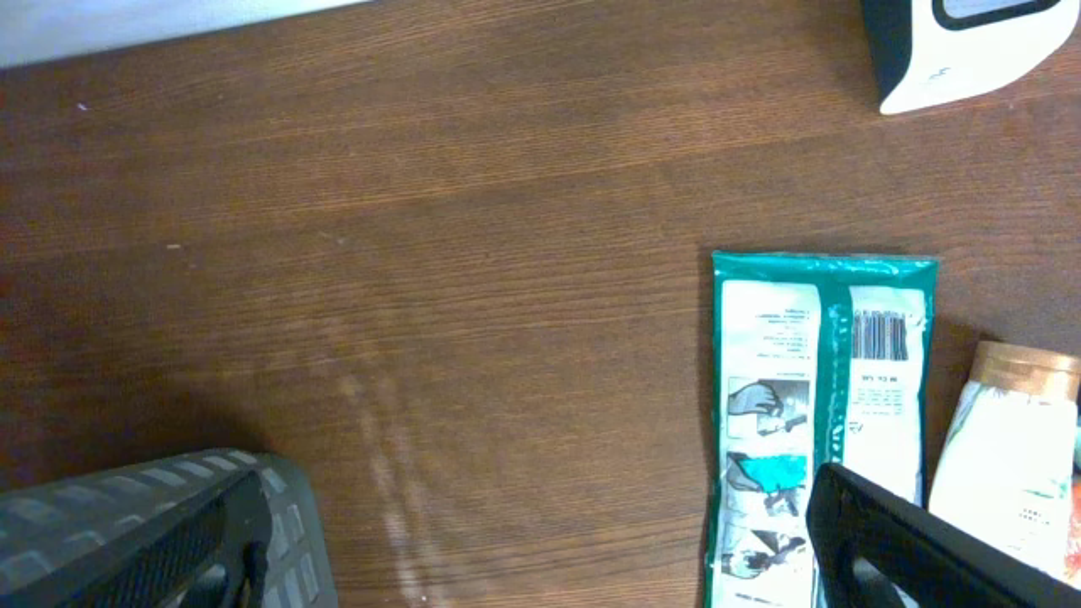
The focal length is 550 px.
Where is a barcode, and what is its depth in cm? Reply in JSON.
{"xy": [880, 331], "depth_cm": 34.4}
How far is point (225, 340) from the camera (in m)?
0.390
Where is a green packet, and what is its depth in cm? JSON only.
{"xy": [823, 318], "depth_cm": 34.5}
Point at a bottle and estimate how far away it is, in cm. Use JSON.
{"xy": [1000, 490], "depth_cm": 31.9}
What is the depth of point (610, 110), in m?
0.379
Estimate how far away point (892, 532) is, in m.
0.074
